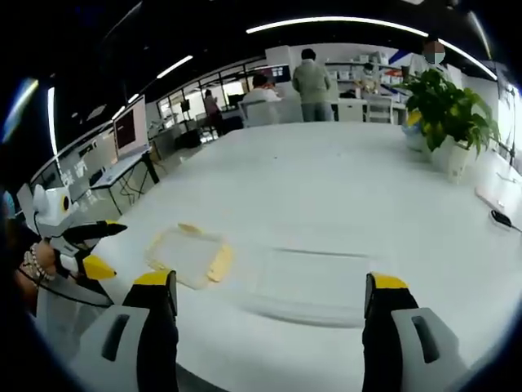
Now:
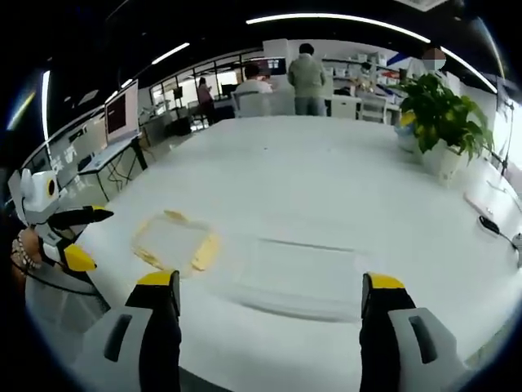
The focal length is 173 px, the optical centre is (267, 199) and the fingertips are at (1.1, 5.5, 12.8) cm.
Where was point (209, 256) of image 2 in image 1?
[223, 267]
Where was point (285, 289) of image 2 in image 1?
[296, 297]
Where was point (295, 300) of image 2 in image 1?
[306, 307]
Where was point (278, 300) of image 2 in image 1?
[290, 308]
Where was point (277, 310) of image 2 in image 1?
[289, 318]
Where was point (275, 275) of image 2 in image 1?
[287, 284]
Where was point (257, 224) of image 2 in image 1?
[269, 233]
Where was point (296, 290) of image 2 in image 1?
[307, 298]
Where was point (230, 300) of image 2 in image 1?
[243, 309]
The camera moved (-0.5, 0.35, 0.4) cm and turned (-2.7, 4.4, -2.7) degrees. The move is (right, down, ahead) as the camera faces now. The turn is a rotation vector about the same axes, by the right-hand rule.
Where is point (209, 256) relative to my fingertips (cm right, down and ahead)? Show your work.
In image 1: (223, 267)
Lens distortion: small
With the camera's turn undone = (223, 267) rotated by (2.7, -4.4, 2.7) degrees = (206, 257)
Shift in x = 206 - 209 = -3 px, too small to triangulate
Estimated depth ~ 25.1 cm
Right of the camera ~ -9.1 cm
Down from the camera ~ 9.0 cm
Offset = (right, down, depth) - fingertips = (-9.1, 9.0, 25.1) - (1.1, 5.5, 12.8) = (-10.2, 3.5, 12.3) cm
Would the fingertips close on that exact spot? no
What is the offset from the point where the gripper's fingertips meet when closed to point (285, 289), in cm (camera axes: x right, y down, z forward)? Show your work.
In image 1: (296, 297)
Lens distortion: too large to triangulate
Estimated depth ~ 19.9 cm
Right of the camera ~ 2.2 cm
Down from the camera ~ 11.5 cm
Offset = (right, down, depth) - fingertips = (2.2, 11.5, 19.9) - (1.1, 5.5, 12.8) = (1.1, 6.0, 7.1) cm
Would the fingertips close on that exact spot? no
